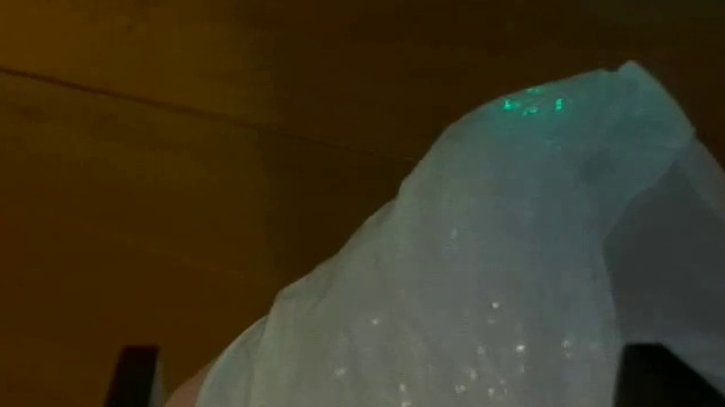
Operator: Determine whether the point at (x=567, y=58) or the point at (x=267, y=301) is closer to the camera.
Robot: the point at (x=567, y=58)
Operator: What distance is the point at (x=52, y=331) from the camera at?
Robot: 47.9 centimetres
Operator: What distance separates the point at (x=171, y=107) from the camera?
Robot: 42.2 centimetres
